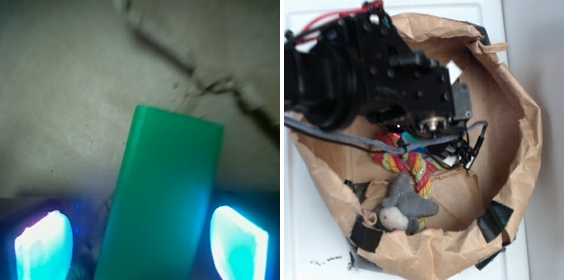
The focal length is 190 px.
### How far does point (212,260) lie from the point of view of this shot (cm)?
7.3 centimeters

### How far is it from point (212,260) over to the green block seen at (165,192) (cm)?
3.8 centimeters

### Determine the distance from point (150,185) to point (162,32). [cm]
5.2 centimeters

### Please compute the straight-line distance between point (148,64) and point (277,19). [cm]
5.9 centimeters

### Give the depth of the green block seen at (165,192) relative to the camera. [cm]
6.2 centimeters

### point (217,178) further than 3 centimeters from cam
Yep

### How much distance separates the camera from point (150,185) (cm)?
6.1 centimeters

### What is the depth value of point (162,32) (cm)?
6.6 centimeters

